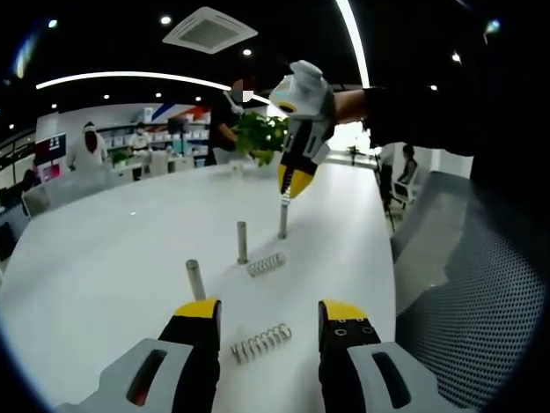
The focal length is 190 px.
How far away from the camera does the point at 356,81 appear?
3.34 m

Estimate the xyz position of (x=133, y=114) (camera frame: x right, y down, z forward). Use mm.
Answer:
(-3306, -2193, 3043)

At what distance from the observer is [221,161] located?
1484 mm

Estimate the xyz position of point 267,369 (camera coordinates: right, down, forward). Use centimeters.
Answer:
(-0.6, 12.6, 10.4)

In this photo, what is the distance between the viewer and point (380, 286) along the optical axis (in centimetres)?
19.7

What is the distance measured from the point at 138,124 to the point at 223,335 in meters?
4.84

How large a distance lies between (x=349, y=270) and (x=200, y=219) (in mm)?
315

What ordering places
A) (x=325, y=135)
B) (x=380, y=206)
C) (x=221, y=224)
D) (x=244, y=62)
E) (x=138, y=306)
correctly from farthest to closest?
(x=244, y=62) > (x=380, y=206) > (x=221, y=224) > (x=325, y=135) > (x=138, y=306)

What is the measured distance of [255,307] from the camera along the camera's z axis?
171 mm

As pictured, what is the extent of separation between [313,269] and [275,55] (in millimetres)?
4014

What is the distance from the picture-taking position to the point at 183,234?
1.035 ft

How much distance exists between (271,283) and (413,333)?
0.602 feet

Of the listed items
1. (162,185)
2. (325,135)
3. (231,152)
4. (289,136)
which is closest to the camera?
(325,135)

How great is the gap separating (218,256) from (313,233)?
0.579ft

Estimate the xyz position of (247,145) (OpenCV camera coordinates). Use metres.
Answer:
(-0.129, -0.289, 0.849)

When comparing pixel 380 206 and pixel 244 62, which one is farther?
pixel 244 62

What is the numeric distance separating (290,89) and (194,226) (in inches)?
11.90

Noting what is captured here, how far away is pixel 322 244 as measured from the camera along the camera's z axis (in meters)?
0.30

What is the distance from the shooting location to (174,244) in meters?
0.28

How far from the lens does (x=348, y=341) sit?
0.06 metres

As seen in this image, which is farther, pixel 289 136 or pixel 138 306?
pixel 289 136

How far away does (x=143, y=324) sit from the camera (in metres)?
0.12

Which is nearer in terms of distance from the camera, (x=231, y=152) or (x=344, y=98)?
(x=344, y=98)
